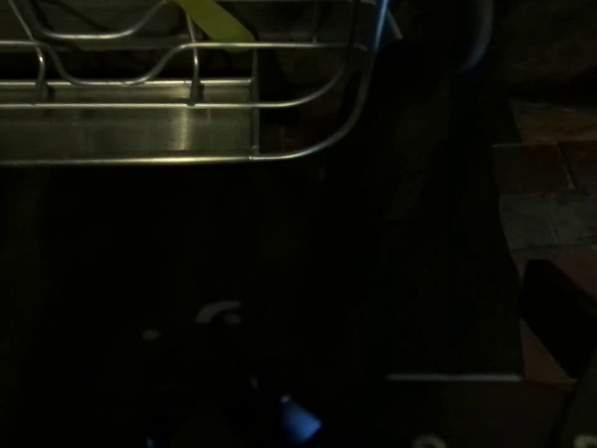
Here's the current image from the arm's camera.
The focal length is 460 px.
Question: Does the surface at (168,23) or the surface at (526,191) sit farther from the camera? Format: JSON
Answer: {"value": "surface at (526,191)"}

Question: Find the distance between the surface at (90,105) and the surface at (45,125). (in centimeters) Format: JSON
Answer: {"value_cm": 2.9}

Question: How far does the surface at (551,211) lie from the point of view of this shot? (in centimeters) Format: JSON
Answer: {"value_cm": 34.1}

Question: Guess how far the surface at (90,105) is from the lens. (in centimeters) Format: JSON
Answer: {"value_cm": 26.3}

Question: Where along the depth axis is the surface at (204,28), counting from the camera? (in centimeters) Format: JSON
Answer: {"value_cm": 25.3}

Question: What's the range from the camera to the surface at (45,125)? (in centimeters) Format: JSON
Answer: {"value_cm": 26.6}

Question: How far apart, point to point, are the surface at (204,28) and the surface at (168,23)? (in centimeters) Format: JSON
Answer: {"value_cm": 3.1}

